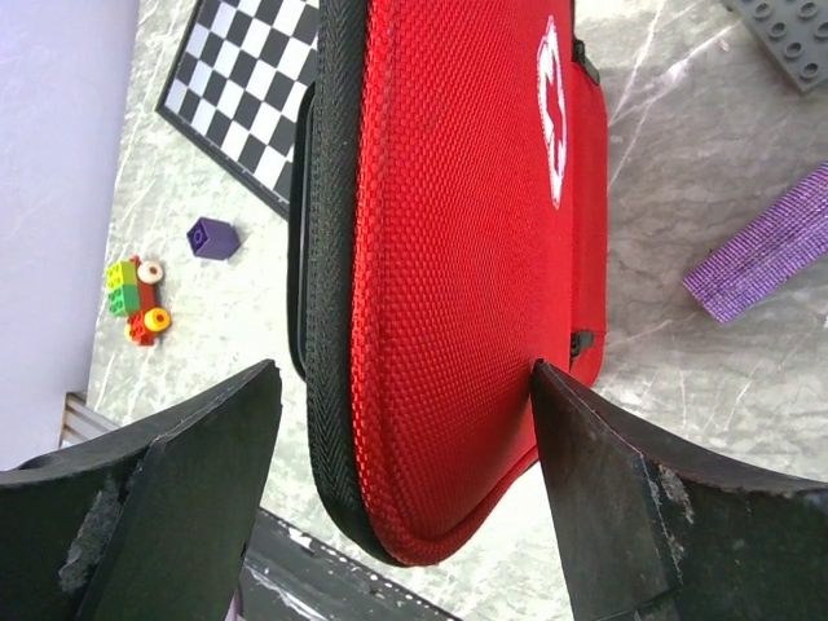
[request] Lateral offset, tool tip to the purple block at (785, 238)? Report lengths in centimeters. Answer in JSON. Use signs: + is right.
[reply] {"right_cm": 20.3}
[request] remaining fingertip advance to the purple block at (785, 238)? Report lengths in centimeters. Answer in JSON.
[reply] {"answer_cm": 12.6}
